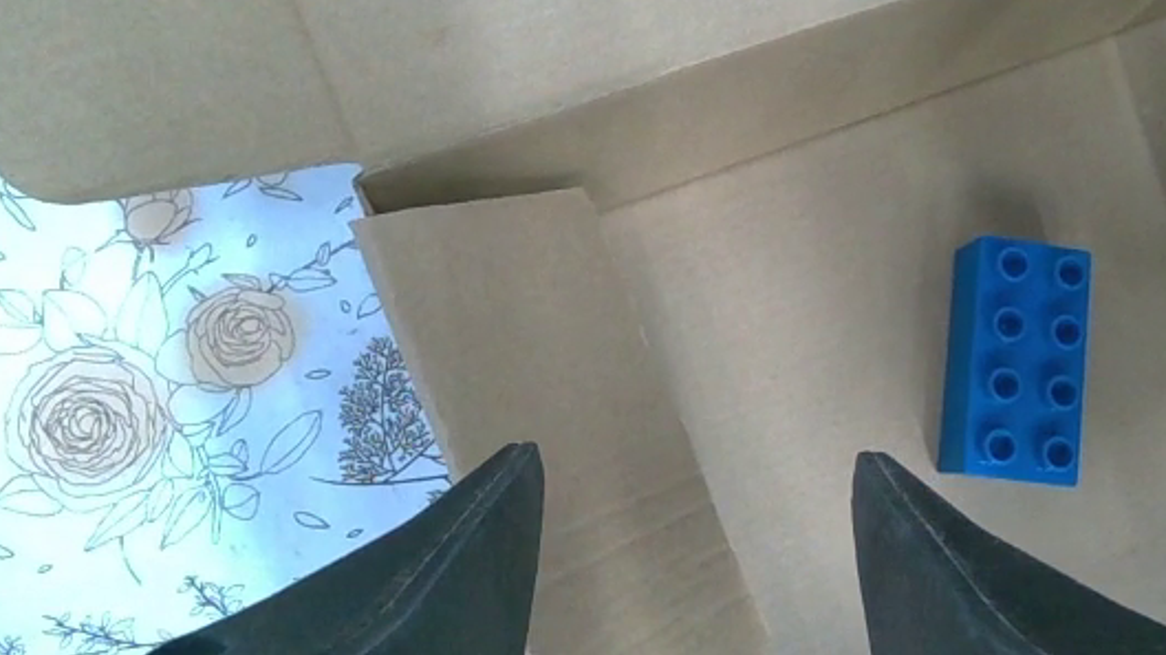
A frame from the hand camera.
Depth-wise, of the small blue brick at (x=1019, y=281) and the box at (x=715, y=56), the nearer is the box.
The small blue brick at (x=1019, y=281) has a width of 0.035m.
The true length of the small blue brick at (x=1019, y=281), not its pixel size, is 0.062m.
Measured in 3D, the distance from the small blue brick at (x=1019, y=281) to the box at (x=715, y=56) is 0.107m.
